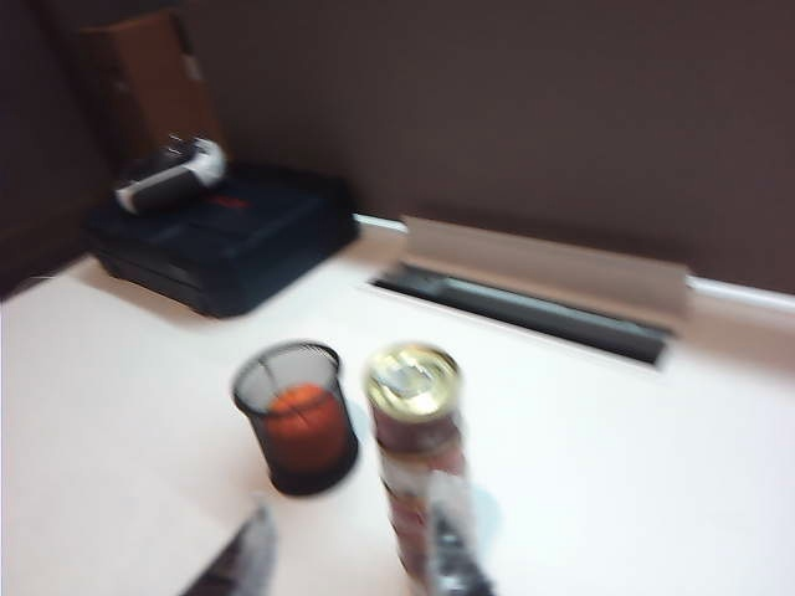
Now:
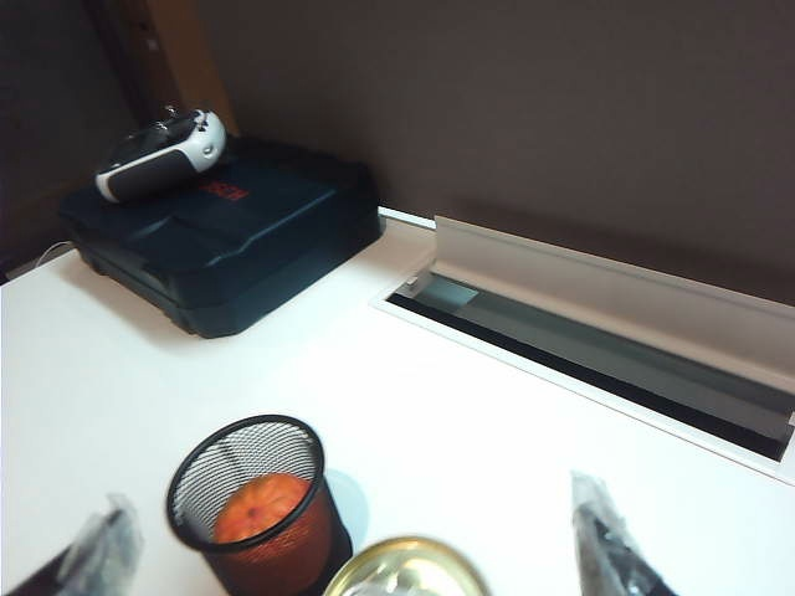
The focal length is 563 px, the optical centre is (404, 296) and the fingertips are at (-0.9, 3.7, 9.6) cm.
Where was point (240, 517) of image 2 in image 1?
[282, 402]
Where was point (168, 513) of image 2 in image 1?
[235, 398]
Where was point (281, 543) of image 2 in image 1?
[312, 419]
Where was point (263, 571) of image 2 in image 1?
[299, 442]
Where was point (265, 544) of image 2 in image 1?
[301, 418]
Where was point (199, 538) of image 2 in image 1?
[256, 411]
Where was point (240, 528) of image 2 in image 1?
[283, 406]
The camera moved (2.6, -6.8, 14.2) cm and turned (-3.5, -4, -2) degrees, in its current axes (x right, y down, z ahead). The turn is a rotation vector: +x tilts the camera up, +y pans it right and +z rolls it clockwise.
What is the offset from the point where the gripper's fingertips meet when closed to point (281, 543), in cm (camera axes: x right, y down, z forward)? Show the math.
In image 1: (312, 419)
Lens distortion: small
Without the rotation = (312, 419) rotated by (3.5, 4, 2) degrees = (349, 380)
Parallax in y = 380 - 543 = -163 px
Pixels from centre = 380 - 296 = 84 px
Depth = (focal length * move down - pixels from centre * move ahead) / parallax = (563 * (-6.8) - 84 * 14.2) / (-163) = (-3828.4 - 1192.8) / (-163) = -5021.2 / (-163) = 30.8 cm
Right of the camera = (x - centre x) * depth / focal length = (281 - 404) * 30.8 / 563 = -6.7 cm
Down from the camera = (y - centre y) * depth / focal length = (543 - 296) * 30.8 / 563 = 13.5 cm
Offset = (right, down, depth) - fingertips = (-6.7, 13.5, 30.8) - (-0.9, 3.7, 9.6) = (-5.8, 9.8, 21.2) cm
Between the fingers? no
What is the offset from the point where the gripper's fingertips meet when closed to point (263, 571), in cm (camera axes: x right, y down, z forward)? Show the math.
In image 1: (299, 442)
Lens distortion: small
Without the rotation = (299, 442) rotated by (3.5, 4, 2) degrees = (336, 402)
Parallax in y = 402 - 571 = -169 px
Pixels from centre = 402 - 296 = 106 px
Depth = (focal length * move down - pixels from centre * move ahead) / parallax = (563 * (-6.8) - 106 * 14.2) / (-169) = (-3828.4 - 1505.2) / (-169) = -5333.6 / (-169) = 31.6 cm
Right of the camera ~ -7.8 cm
Down from the camera ~ 15.3 cm
Offset = (right, down, depth) - fingertips = (-7.8, 15.3, 31.6) - (-0.9, 3.7, 9.6) = (-6.9, 11.6, 22.0) cm
Between the fingers? no
